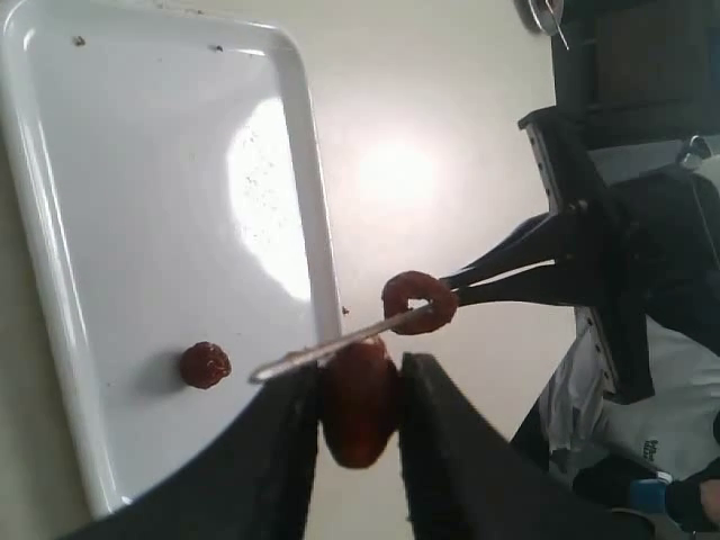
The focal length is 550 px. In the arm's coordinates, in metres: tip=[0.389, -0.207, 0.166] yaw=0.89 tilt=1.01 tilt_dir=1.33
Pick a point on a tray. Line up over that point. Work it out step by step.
Tray: pixel (161, 141)
Where the gripper would land: (365, 392)
Error right in the image ≈ 0.079 m, ignoring height (the point only appears left of the landing spot because of the viewpoint)
Error up in the image ≈ 0.088 m
Image right, in the arm's axes = (cos(yaw), sin(yaw)) = (cos(0.89), sin(0.89)) = (0.629, 0.777)
Image up, in the arm's axes = (-sin(yaw), cos(yaw)) = (-0.777, 0.629)
Move = error right · image right + error up · image up = 0.079 · (0.629, 0.777) + 0.088 · (-0.777, 0.629) = (-0.019, 0.117) m
New position = tip + move = (0.389, -0.207) + (-0.019, 0.117) = (0.370, -0.090) m
Distance to move = √((-0.019)² + 0.117²) = 0.119 m
Lined up to begin with (within 0.02 m)? 0.119 ≥ 0.02, so no
